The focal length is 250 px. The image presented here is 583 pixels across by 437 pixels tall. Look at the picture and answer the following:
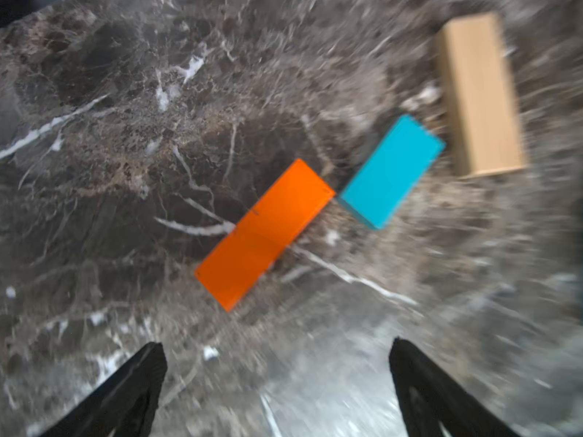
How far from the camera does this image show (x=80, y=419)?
0.058 metres

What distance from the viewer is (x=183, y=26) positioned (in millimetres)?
163

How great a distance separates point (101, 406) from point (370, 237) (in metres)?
0.142

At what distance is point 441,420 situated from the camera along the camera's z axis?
0.073 meters

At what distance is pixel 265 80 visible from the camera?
16.3 centimetres

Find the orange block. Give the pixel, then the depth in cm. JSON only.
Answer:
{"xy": [265, 234], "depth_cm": 14.3}

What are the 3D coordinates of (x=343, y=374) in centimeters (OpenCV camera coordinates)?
(3.0, 8.7, 15.2)

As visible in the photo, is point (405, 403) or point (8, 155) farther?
point (8, 155)

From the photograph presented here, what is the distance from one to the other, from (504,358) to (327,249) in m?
0.118

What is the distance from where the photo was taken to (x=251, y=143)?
0.524ft

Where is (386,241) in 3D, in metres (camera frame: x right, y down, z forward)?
(0.058, 0.013, 0.159)

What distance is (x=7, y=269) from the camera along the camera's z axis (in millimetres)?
148

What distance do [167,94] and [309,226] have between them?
0.127m

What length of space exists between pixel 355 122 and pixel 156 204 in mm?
139

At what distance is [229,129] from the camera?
0.160 metres

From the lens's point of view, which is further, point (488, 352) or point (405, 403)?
point (488, 352)

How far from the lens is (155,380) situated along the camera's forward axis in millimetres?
88
